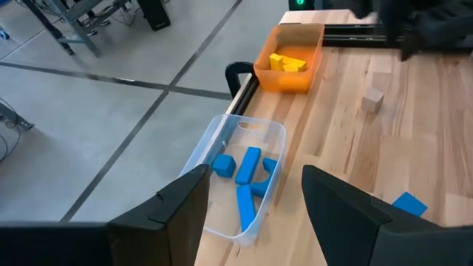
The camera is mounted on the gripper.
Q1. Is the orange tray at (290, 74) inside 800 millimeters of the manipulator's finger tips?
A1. Yes.

